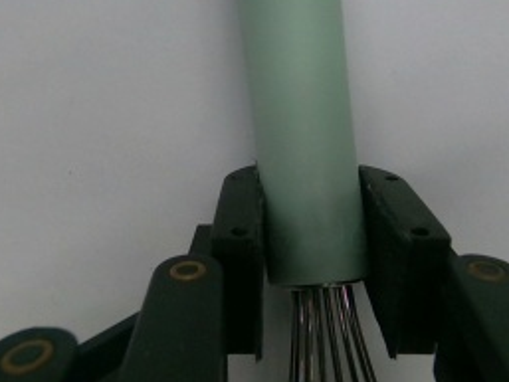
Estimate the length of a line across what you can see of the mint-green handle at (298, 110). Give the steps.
Actual size ≈ 2.0 cm
Edges: (253, 115), (350, 105)
Apparent size = √((350 - 253)² + (115 - 105)²) = 98 px
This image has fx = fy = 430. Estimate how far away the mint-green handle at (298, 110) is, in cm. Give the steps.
Distance = focal length · actual size / apparent size = 430 · 2.0 / 98 = 8.8 cm
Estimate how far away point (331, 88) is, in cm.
8.4
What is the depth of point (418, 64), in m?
0.114
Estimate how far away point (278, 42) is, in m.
0.082
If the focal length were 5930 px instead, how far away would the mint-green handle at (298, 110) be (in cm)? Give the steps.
Distance = focal length · actual size / apparent size = 5930 · 2.0 / 98 = 121.0 cm
